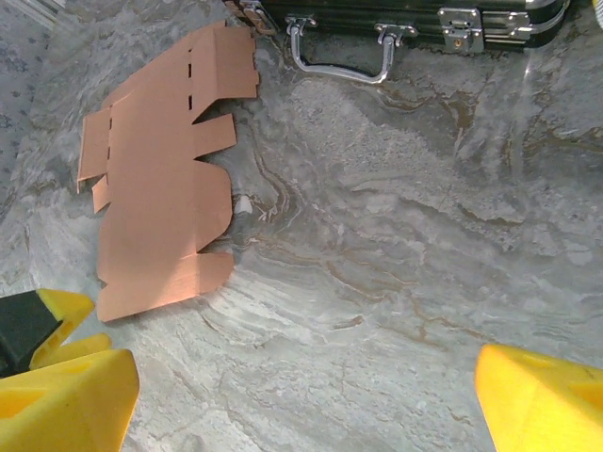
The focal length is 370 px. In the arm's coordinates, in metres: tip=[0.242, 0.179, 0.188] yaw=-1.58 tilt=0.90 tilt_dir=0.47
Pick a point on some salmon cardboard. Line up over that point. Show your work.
Salmon cardboard: pixel (168, 201)
Going straight down, the gripper lands at: (444, 353)
Gap right in the picture: about -0.263 m
Gap up in the picture: about 0.161 m
Picture right, in the arm's axes = (cos(yaw), sin(yaw)) = (cos(-1.58), sin(-1.58)) = (-0.009, -1.000)
Picture up, in the arm's axes = (-sin(yaw), cos(yaw)) = (1.000, -0.009)
Move = gap right * picture right + gap up * picture up = -0.263 * (-0.009, -1.000) + 0.161 * (1.000, -0.009) = (0.163, 0.262) m
Goal = tip + move = (0.242, 0.179) + (0.163, 0.262) = (0.405, 0.441) m
Distance to move = sqrt(0.163^2 + 0.262^2) = 0.309 m
Lined up before the move (within 0.02 m)? 0.309 >= 0.02, so no
